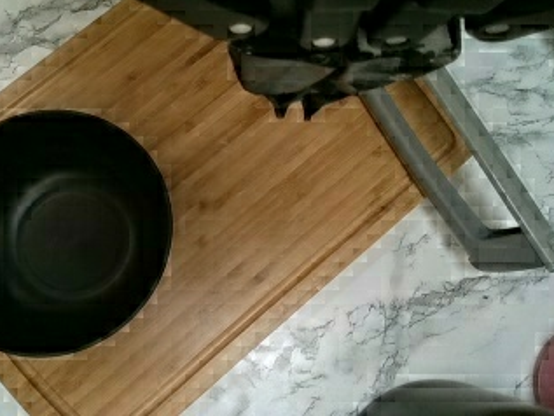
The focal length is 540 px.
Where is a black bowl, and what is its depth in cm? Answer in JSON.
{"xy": [49, 222], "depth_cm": 43.2}
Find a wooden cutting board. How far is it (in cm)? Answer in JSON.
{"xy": [290, 187], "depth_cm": 43.3}
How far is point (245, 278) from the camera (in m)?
0.421
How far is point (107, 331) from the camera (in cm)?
35.9
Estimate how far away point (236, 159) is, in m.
0.439
